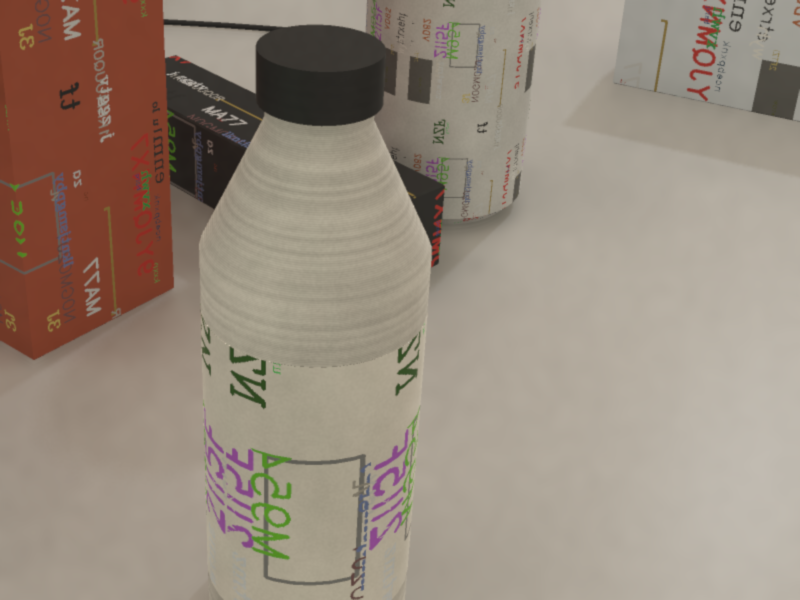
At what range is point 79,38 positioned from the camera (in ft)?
1.48

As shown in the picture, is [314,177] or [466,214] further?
[466,214]

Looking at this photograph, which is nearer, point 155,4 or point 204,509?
point 204,509

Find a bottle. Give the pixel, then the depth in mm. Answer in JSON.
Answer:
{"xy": [313, 336], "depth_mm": 311}

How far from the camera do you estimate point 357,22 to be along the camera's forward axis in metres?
0.82

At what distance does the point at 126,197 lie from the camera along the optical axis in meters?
0.50

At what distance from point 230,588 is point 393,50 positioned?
0.27m

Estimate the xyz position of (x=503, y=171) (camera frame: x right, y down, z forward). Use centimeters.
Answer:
(4.6, -5.7, 58.9)

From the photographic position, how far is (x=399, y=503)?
0.36 meters

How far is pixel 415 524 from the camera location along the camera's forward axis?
42.4 cm

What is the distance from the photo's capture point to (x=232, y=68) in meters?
0.74

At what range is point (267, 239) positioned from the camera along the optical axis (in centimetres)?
30.7

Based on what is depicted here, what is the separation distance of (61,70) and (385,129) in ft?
0.56

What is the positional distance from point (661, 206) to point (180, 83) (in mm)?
234

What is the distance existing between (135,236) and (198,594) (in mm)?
166

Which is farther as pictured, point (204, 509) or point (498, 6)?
point (498, 6)

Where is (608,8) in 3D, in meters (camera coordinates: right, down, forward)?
(0.136, -0.191, 0.865)

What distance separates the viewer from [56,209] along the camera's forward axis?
1.542 ft
